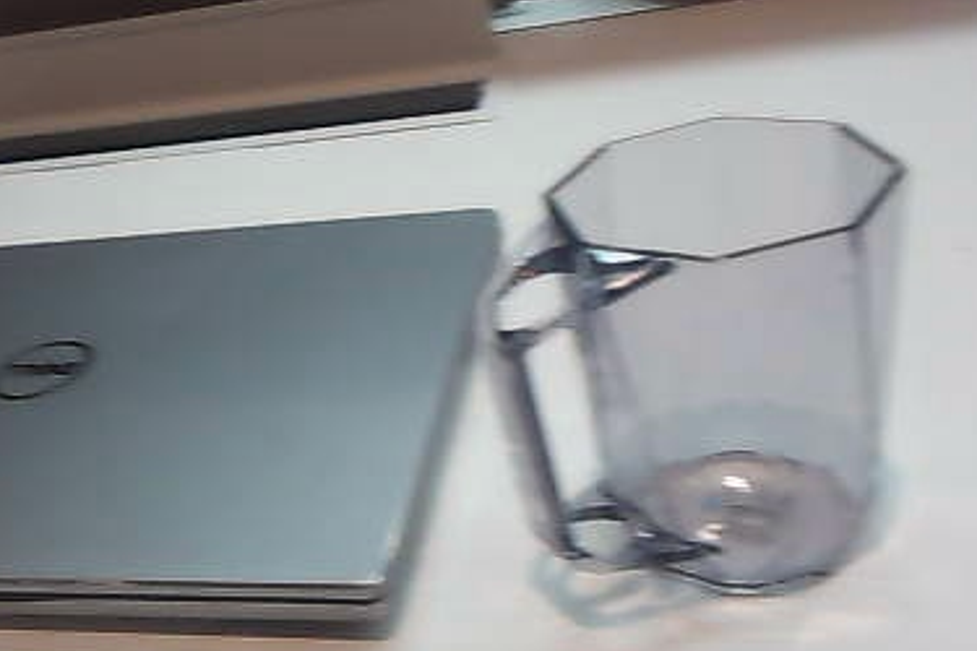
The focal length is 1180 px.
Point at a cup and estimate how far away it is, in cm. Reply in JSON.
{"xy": [728, 350], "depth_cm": 27.2}
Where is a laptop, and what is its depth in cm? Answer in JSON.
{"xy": [74, 399], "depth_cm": 42.5}
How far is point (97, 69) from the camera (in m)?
0.794
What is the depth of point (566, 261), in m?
0.273
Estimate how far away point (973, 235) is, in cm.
43.6
